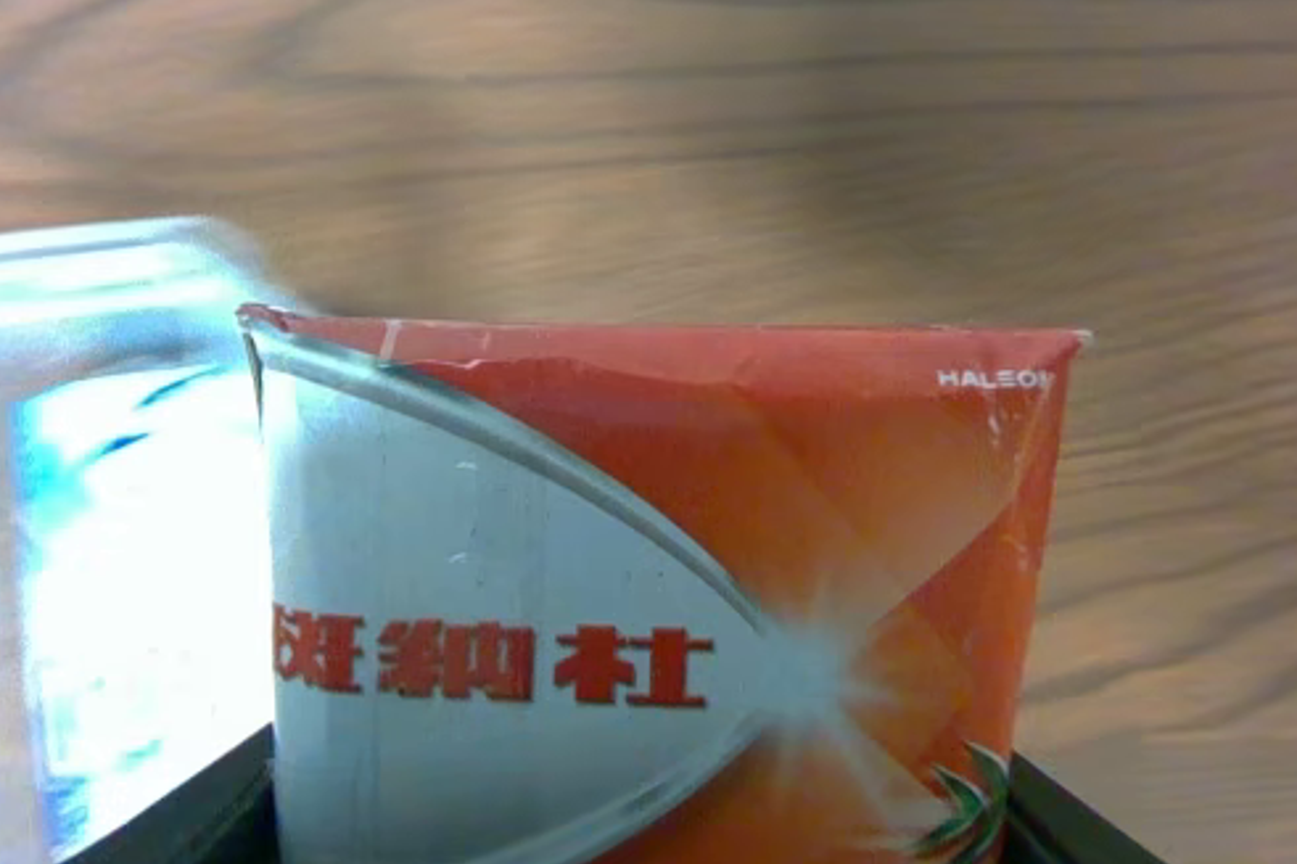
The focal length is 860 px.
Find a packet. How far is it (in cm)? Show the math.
Pixel: (661, 545)
Edges: (272, 617), (1027, 639)
Span in pixels = √((1027 - 272)² + (639 - 617)²) = 755 px
Physical span ≈ 5.8 cm
Depth = focal length · physical span / span in pixels = 860 · 5.8 / 755 = 6.6 cm
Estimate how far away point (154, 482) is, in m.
0.276
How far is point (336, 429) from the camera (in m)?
0.064
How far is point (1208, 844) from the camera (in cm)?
25.5
